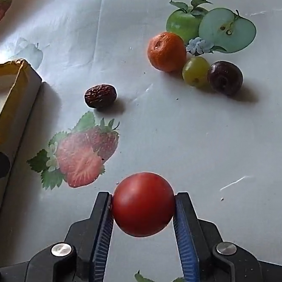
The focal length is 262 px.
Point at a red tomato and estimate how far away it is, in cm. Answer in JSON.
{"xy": [143, 203], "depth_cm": 10.8}
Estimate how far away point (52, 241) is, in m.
0.185
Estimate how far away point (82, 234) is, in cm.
8.9
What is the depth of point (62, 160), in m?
0.225
